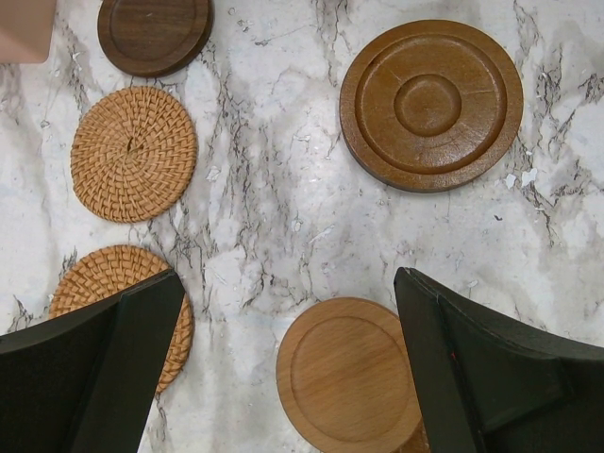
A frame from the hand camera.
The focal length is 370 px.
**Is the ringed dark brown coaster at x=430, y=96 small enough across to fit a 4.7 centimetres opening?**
no

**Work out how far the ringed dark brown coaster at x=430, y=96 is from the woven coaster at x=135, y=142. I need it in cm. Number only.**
20.2

